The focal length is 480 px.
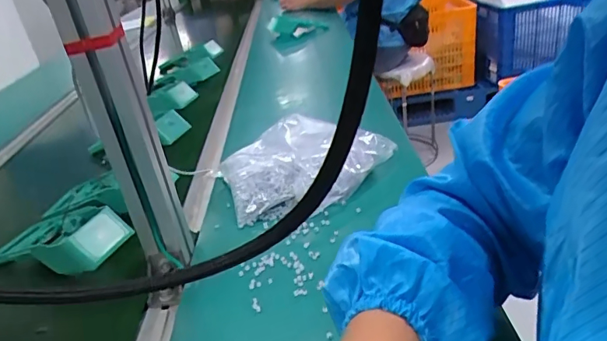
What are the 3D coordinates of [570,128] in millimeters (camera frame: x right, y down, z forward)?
(150, -24, 269)

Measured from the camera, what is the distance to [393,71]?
1.88 m

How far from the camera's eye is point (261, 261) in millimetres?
513

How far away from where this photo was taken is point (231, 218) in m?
0.60

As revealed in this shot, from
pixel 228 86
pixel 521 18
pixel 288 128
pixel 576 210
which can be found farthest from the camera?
pixel 521 18

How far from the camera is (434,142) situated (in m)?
2.20

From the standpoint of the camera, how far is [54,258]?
538 millimetres

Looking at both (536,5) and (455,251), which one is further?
(536,5)

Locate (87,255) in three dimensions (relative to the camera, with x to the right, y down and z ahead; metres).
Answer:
(-0.245, 0.097, 0.541)

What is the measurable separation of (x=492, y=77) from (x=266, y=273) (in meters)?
2.30

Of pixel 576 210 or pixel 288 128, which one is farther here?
pixel 288 128

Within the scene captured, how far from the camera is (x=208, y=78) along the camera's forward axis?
1.13m

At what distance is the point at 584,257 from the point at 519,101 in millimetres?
155

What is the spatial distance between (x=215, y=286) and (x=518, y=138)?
0.32 metres

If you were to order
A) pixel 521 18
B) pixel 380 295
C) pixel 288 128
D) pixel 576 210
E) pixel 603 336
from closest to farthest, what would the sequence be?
pixel 603 336 < pixel 576 210 < pixel 380 295 < pixel 288 128 < pixel 521 18

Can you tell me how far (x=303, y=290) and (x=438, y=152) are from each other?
180.4cm

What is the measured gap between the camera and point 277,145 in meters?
0.68

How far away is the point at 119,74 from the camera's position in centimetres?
41.9

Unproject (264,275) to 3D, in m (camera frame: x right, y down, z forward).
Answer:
(-0.041, 0.111, 0.501)

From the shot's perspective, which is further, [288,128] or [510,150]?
[288,128]

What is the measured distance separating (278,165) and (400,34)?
4.553ft

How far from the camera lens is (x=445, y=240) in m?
0.30

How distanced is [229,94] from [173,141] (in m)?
0.27
